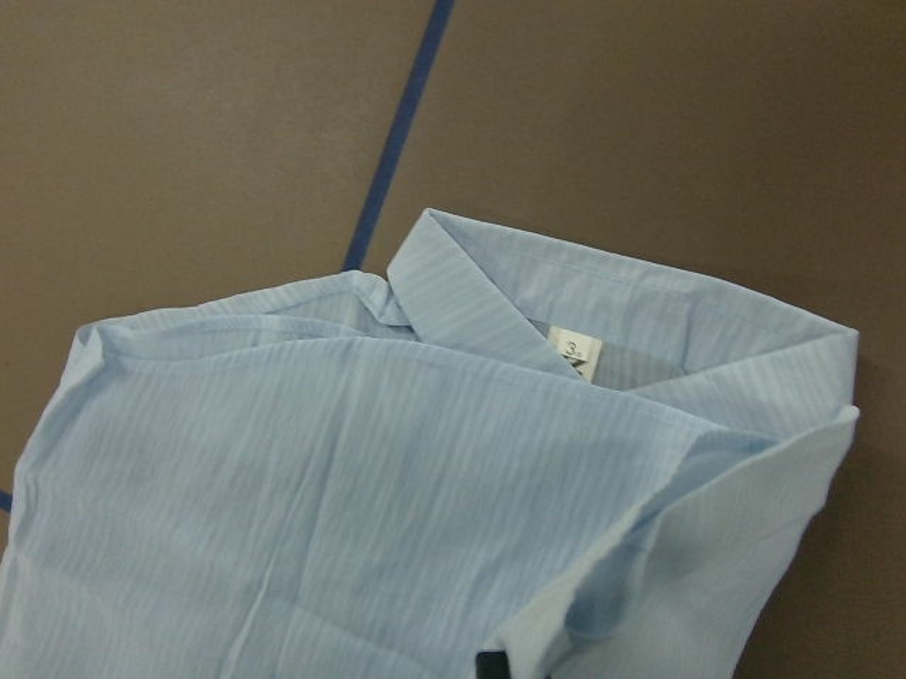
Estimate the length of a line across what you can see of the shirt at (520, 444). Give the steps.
Real size ≈ 41.9 cm
Edge pixels: (27, 444), (848, 444)
Size in the image = 848 - 27 = 821 px
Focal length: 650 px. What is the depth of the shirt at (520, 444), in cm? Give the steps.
Depth = focal length × real size / size in the image = 650 × 41.9 / 821 = 33.2 cm
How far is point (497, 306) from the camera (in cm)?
31.9
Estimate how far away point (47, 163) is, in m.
0.39
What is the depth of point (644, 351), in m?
0.30
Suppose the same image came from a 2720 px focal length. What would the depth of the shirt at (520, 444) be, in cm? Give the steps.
Depth = focal length × real size / size in the image = 2720 × 41.9 / 821 = 138.8 cm
